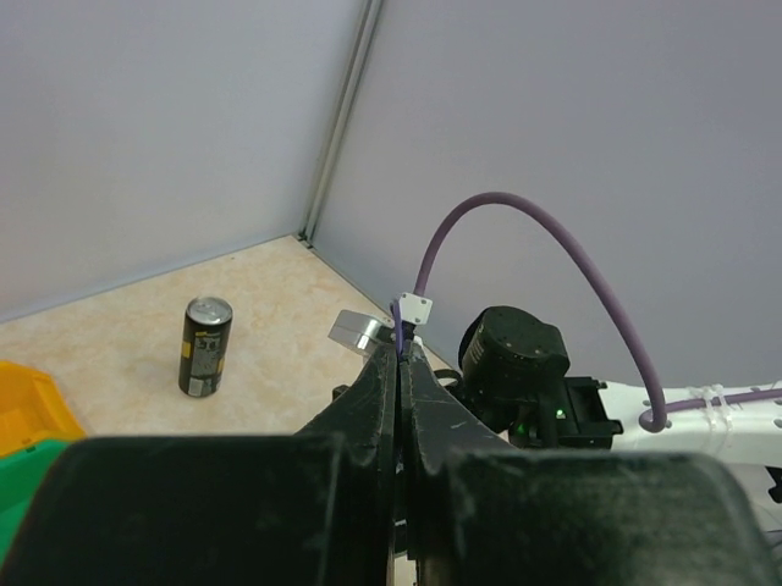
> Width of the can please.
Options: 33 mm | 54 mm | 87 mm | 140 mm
54 mm
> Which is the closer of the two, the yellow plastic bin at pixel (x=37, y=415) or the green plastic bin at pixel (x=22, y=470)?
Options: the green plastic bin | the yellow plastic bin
the green plastic bin
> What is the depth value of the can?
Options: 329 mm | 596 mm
596 mm
